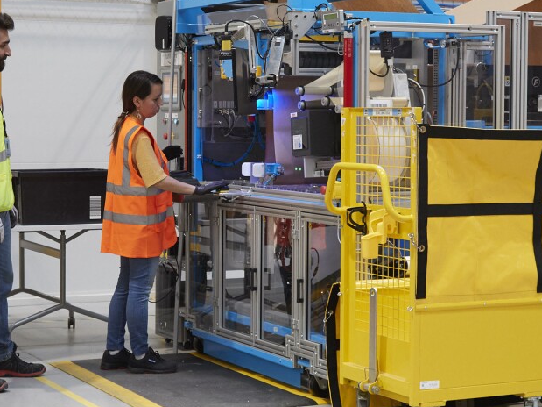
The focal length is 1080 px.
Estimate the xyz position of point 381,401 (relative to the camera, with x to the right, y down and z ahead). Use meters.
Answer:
(0.50, 0.89, 4.92)

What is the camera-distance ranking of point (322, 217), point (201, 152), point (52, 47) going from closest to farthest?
point (322, 217) → point (201, 152) → point (52, 47)

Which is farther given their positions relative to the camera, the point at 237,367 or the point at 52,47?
the point at 52,47

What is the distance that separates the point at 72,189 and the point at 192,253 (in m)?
0.94

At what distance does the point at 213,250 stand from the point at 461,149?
206cm

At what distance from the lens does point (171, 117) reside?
6.63 metres

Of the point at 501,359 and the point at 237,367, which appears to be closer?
the point at 501,359

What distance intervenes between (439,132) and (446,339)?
847mm

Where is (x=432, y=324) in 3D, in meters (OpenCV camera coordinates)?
(0.65, 0.49, 4.43)

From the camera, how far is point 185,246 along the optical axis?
6.37m

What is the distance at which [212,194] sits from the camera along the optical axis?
596cm

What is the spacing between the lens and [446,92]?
5.91 metres

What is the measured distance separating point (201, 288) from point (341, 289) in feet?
5.63

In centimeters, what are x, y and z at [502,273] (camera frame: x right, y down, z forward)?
(96, 29, 456)

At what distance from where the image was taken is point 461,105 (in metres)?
5.88

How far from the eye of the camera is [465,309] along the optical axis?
4.50 meters

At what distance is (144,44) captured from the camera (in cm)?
861

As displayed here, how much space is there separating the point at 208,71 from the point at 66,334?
2.05 metres

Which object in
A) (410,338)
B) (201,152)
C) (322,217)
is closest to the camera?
(410,338)

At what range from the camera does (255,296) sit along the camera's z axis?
19.0 feet

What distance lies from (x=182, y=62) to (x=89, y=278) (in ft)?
8.38

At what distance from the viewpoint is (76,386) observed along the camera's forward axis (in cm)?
563

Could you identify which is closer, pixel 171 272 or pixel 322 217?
pixel 322 217
